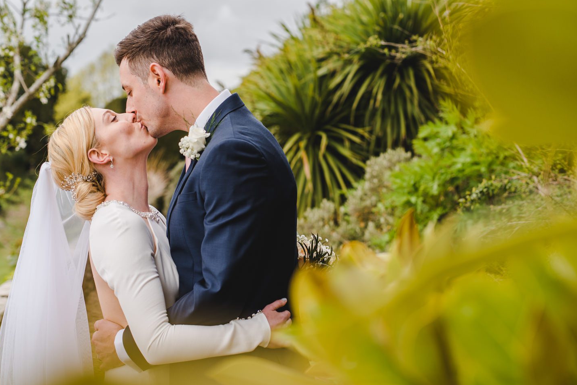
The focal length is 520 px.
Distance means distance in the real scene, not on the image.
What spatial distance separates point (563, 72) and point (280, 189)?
185cm

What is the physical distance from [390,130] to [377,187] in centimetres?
147

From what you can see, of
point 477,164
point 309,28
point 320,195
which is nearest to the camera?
point 477,164

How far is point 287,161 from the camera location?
2151mm

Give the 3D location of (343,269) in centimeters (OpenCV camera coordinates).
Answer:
(3, 5, 31)

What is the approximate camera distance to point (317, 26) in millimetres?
8059

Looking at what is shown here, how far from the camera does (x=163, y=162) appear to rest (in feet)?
29.5

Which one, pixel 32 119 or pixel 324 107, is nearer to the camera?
pixel 32 119

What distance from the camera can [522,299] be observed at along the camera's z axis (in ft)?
0.93

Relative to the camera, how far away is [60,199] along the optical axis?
3285mm

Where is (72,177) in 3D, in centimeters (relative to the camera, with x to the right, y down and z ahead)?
(-113, -8, 267)

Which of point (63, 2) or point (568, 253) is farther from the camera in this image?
point (63, 2)

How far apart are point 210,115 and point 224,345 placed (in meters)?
1.02

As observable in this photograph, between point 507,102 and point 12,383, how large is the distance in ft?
9.94

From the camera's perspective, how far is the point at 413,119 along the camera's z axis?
23.8ft

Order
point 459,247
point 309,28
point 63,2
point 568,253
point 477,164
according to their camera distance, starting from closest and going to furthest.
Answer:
1. point 568,253
2. point 459,247
3. point 477,164
4. point 63,2
5. point 309,28

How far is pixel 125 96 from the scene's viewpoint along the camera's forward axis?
1329cm

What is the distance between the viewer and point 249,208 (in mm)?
1924

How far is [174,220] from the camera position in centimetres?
220

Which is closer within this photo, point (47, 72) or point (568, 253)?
point (568, 253)

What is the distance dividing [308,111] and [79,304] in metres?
4.76

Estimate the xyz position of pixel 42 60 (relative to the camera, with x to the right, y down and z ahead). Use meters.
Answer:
(-2.65, -1.43, 5.49)

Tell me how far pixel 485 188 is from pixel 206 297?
8.96 feet
